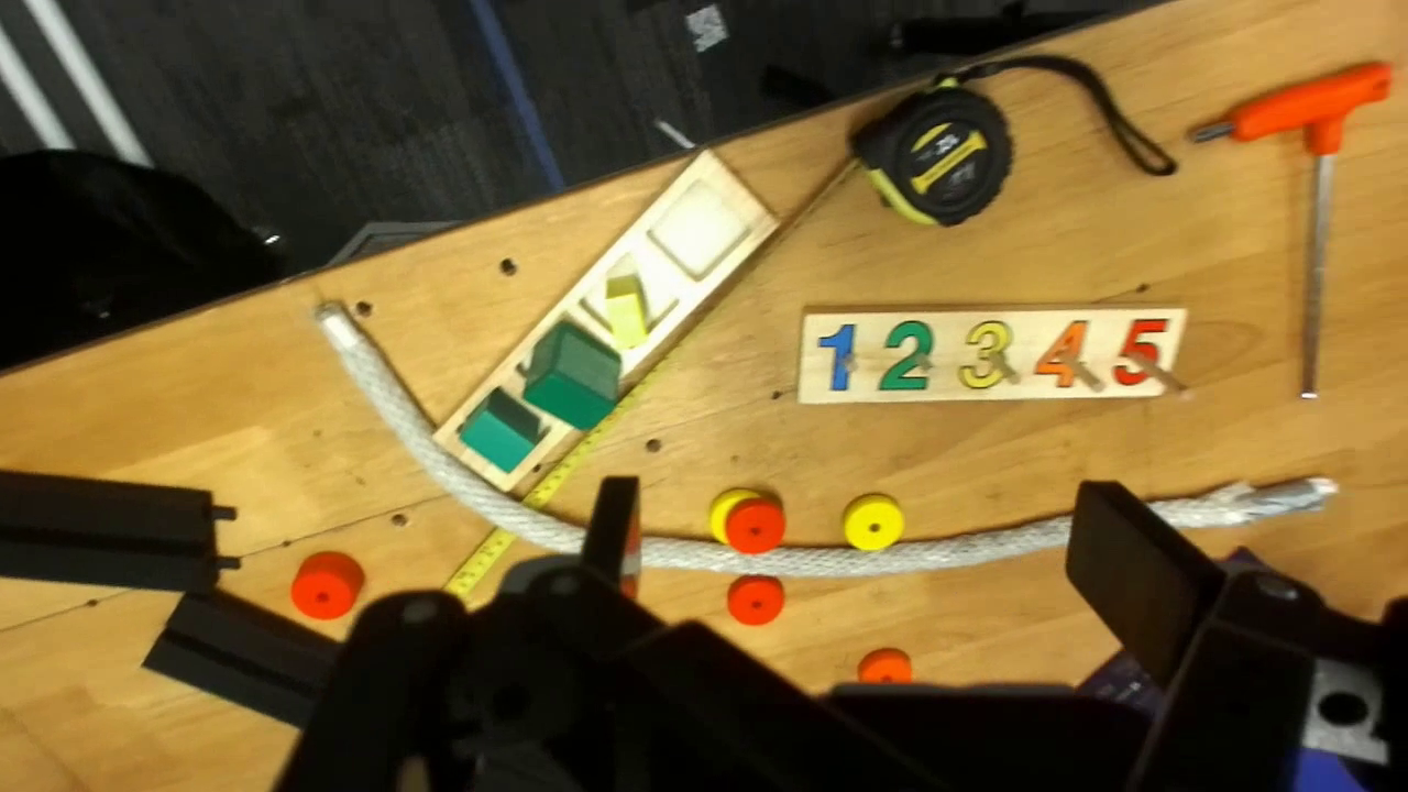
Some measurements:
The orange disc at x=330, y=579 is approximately 0.036 metres in width.
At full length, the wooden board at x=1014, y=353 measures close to 0.219 metres.
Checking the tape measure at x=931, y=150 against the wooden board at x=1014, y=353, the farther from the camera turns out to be the wooden board.
